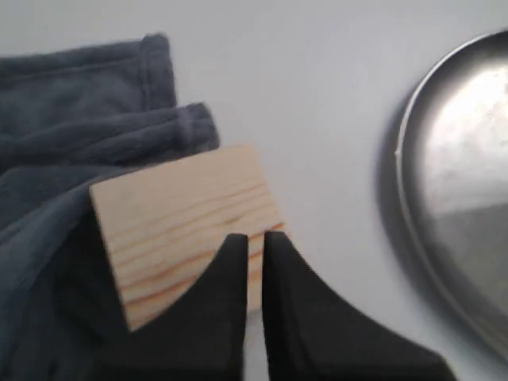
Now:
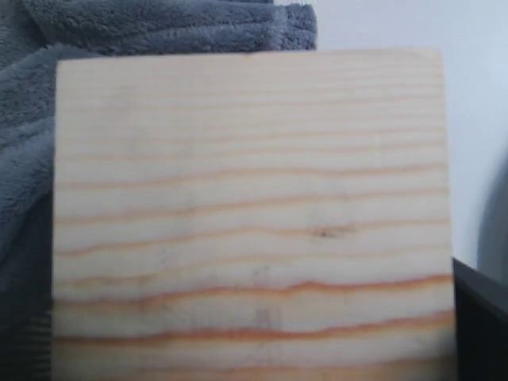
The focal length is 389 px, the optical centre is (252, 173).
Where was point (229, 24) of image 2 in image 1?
[150, 125]
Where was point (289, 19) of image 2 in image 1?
[193, 112]
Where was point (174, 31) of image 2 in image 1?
[109, 139]
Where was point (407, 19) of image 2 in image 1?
[274, 95]
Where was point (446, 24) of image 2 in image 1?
[299, 93]
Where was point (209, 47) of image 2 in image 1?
[139, 144]
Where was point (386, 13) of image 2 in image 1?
[258, 94]
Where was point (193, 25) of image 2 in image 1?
[123, 132]
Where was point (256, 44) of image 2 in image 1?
[174, 134]
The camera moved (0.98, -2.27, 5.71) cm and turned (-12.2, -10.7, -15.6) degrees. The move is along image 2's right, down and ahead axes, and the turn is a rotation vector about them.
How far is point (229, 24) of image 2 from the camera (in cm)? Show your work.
Same point in image 1: (150, 125)
Lens distortion: small
Without the rotation = (150, 125) rotated by (12.2, 10.7, 15.6) degrees = (249, 24)
Shift in x = 249 − 229 = 20 px
Pixels from centre = 249 − 252 = -3 px
Depth = (focal length × move right − pixels from centre × move ahead) ÷ shift = (389 × 0.98 − (-3) × 5.71) ÷ 20 = (381.22 − (-17.13)) ÷ 20 = 398.35 ÷ 20 = 19.9 cm
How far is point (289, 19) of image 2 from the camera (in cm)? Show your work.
Same point in image 1: (193, 112)
Lens distortion: small
Without the rotation = (193, 112) rotated by (12.2, 10.7, 15.6) degrees = (295, 20)
Shift in x = 295 − 289 = 6 px, too small to triangulate
Depth ≈ 20.0 cm
